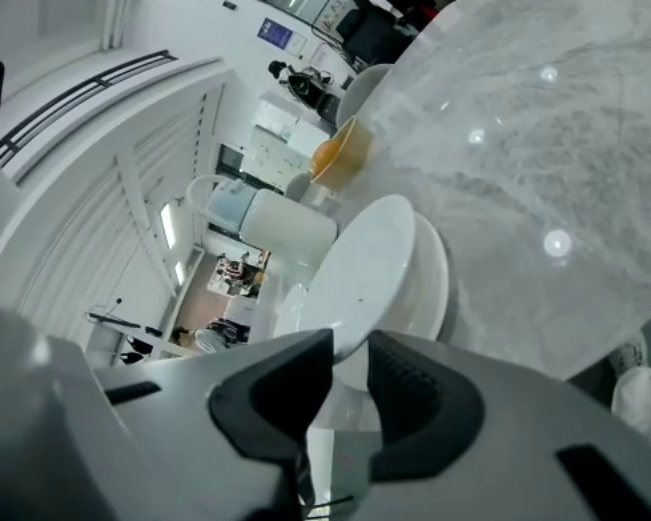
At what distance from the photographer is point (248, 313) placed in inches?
67.17

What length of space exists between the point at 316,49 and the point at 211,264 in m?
4.992

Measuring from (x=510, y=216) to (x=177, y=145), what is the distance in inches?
151.19

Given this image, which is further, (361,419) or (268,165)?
(268,165)

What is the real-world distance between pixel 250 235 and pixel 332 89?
2.271m

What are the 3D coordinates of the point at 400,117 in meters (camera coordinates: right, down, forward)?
(0.107, -0.210, 0.239)

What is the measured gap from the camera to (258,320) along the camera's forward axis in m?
0.653

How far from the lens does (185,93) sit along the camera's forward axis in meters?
1.642

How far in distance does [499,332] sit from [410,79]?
1.312 ft

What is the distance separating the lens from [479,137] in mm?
107

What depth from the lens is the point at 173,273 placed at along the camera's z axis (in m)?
4.230

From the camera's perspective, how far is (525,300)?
2.61 inches

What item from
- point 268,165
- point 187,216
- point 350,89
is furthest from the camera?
point 187,216

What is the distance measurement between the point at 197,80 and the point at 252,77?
2.809 feet

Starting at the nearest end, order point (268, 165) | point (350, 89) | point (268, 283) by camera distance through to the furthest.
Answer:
point (350, 89) < point (268, 283) < point (268, 165)

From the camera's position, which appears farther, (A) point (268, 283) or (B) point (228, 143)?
(B) point (228, 143)

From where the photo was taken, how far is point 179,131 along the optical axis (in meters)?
2.325

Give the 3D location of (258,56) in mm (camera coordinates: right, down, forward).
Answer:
(-1028, -2721, 1904)

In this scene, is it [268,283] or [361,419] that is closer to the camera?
[361,419]

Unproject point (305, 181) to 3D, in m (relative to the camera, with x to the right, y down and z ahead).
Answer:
(-0.079, -0.291, 0.714)

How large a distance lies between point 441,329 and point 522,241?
6.6 cm

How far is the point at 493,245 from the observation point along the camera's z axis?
0.288ft

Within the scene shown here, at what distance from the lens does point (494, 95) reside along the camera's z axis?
9.6 cm
